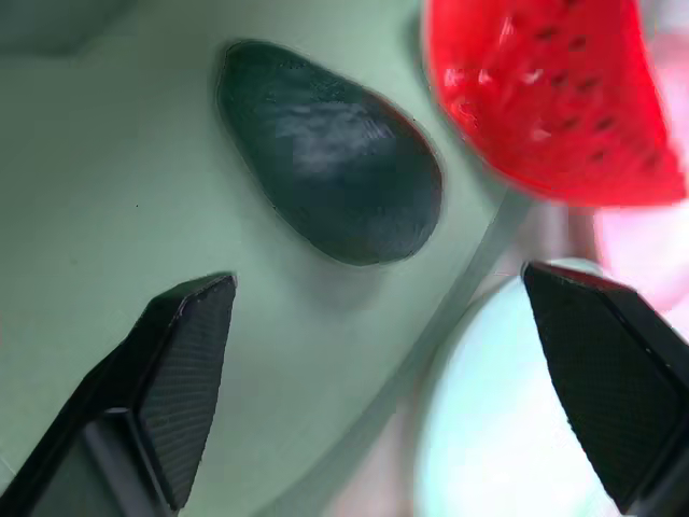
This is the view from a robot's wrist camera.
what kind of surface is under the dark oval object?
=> it's sitting on a smooth, pale green surface.
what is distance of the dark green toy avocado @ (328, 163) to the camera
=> ~13.4 cm
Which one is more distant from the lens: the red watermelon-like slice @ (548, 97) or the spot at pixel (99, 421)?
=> the red watermelon-like slice @ (548, 97)
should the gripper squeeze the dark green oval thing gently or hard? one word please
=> gently
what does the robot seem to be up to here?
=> it looks like the gripper is reaching to pick up a dark green, avocado-like object.
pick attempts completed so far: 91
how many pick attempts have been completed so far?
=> 91 pick attempts have been completed so far.
